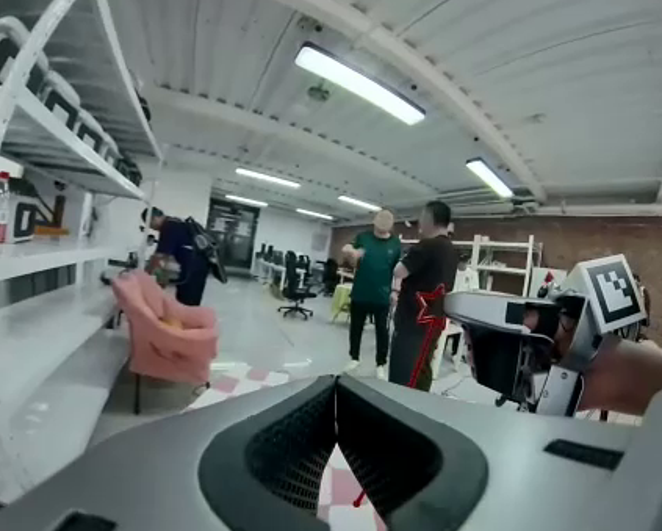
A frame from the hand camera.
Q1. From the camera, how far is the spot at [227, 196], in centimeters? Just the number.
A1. 497

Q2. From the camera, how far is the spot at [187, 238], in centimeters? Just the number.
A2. 217

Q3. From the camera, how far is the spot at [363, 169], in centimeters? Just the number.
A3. 379

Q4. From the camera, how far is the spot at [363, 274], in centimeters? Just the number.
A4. 228

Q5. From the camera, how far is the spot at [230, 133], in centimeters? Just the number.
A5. 349

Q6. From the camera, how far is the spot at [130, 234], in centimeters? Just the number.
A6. 428

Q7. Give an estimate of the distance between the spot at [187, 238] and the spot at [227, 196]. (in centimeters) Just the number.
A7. 320

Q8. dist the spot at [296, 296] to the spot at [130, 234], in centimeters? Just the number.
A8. 399

